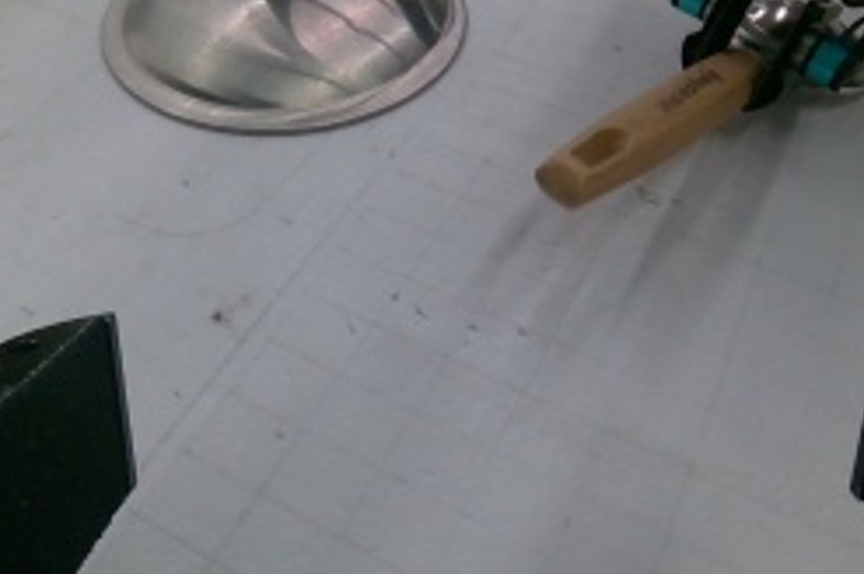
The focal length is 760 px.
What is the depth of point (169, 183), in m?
0.258
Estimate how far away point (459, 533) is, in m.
0.189
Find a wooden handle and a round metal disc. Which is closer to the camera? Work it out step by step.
Wooden handle: pixel (631, 141), depth ~ 22.9 cm
Round metal disc: pixel (250, 61), depth ~ 29.3 cm
Comparison: 22.9 < 29.3
Closer: wooden handle
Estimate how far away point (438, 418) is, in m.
0.208
